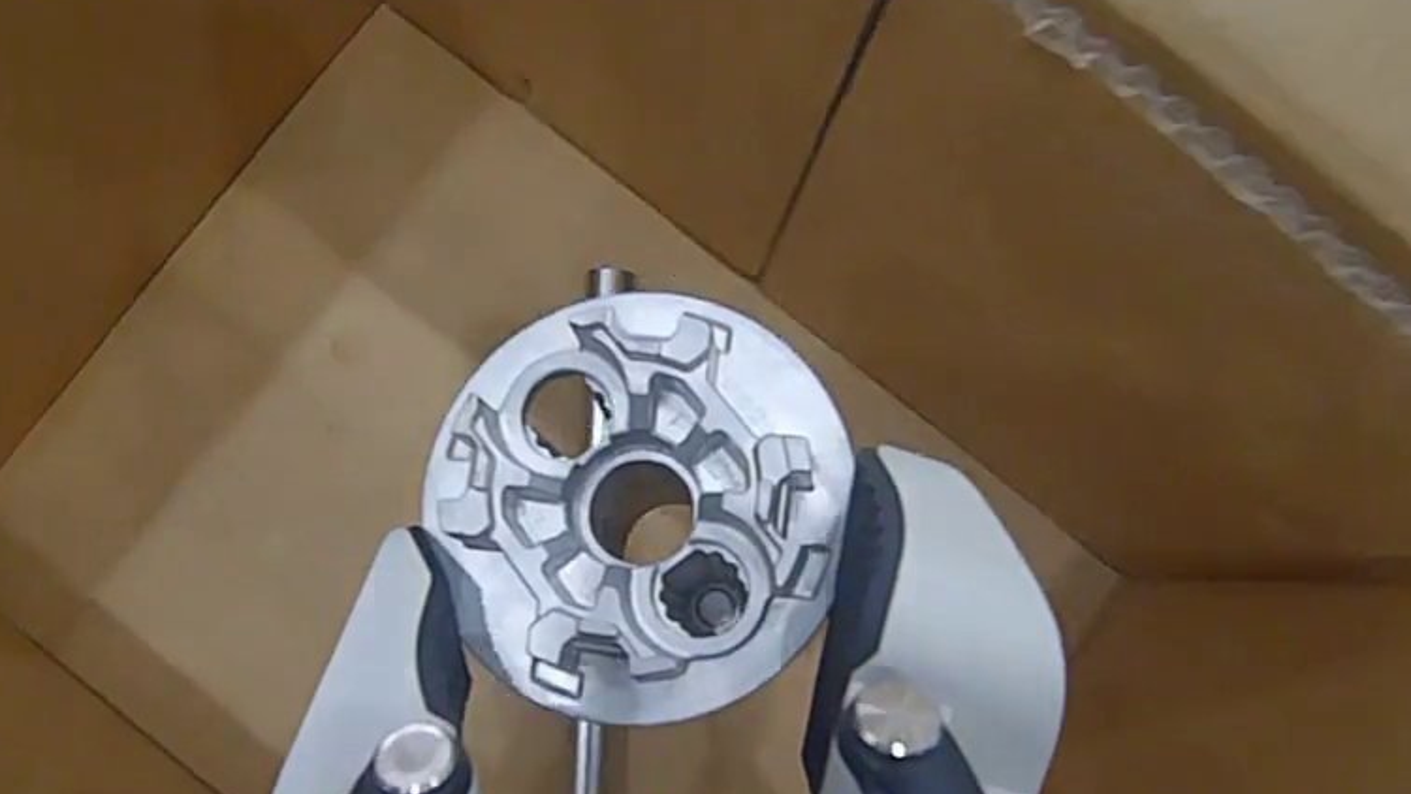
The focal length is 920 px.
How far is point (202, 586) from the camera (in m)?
0.27
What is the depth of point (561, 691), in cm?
12.4
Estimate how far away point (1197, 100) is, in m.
0.12
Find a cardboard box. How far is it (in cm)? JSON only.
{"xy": [1270, 27], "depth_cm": 10.7}
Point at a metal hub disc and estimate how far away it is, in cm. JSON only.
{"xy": [710, 405], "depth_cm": 12.5}
